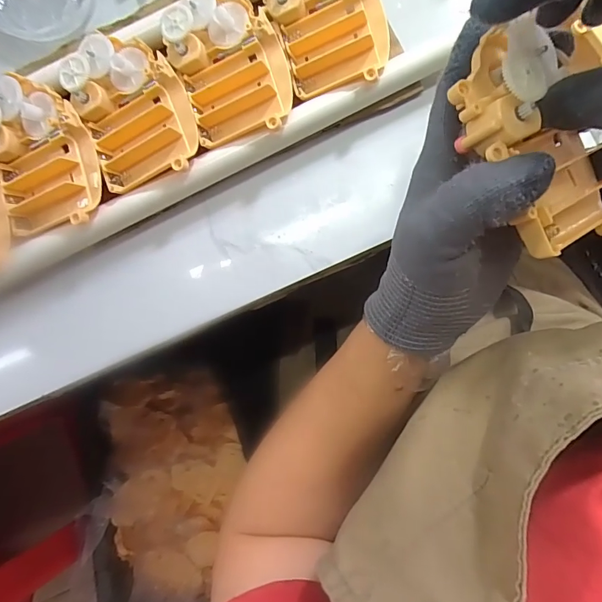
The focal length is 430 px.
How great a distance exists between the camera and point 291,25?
0.899 feet

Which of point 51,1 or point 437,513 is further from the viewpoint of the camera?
point 51,1

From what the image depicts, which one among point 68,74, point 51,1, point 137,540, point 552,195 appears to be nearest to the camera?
point 552,195

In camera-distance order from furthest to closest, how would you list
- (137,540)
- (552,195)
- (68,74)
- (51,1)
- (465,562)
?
(137,540) > (51,1) > (68,74) > (552,195) > (465,562)

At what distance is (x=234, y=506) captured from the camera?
0.29 m

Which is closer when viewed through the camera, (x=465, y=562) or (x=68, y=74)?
(x=465, y=562)

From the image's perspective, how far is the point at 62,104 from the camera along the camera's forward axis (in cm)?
27.2

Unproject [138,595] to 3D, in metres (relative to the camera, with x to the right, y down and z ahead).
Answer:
(-0.318, 0.577, 0.888)

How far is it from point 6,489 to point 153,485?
0.26 m

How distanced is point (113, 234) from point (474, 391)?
0.25 meters

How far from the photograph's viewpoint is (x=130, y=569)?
2.921ft

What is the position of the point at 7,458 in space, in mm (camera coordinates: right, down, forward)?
(-519, 278, 801)

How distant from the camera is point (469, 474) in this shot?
0.608ft

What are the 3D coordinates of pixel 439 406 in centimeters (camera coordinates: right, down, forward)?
(7.1, 5.3, 21.6)

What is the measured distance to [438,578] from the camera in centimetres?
15.9

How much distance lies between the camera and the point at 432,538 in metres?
0.17

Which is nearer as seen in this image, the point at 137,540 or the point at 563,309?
the point at 563,309

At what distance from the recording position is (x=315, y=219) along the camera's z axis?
0.980ft

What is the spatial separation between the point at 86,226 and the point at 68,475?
2.860 ft

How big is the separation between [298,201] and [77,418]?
834 mm

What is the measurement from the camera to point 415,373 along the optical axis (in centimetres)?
24.5

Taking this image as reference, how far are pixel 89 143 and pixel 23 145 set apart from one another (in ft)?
0.16

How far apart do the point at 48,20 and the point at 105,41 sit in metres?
0.09
